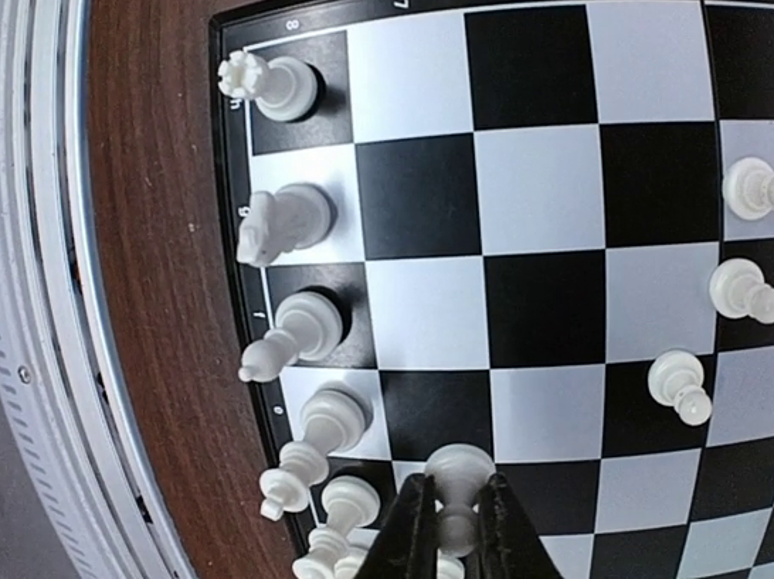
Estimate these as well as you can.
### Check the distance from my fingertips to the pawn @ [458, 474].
0.6 cm

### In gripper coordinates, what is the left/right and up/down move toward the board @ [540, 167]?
2.1 cm right and 5.5 cm up

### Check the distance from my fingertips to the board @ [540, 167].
7.9 cm

